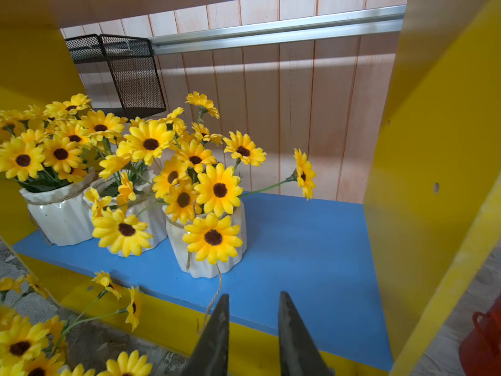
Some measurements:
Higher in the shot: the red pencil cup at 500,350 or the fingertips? The fingertips
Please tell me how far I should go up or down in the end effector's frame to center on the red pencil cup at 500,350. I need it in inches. 6.2 down
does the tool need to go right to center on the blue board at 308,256 Yes
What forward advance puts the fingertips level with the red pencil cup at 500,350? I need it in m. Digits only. 0.066
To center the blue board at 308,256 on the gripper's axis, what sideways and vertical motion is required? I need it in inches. 2.5 to the right / 3.9 down
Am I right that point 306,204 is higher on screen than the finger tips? Yes
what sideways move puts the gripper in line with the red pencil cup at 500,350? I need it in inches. 10.1 to the right
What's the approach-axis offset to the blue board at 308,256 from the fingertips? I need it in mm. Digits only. 131
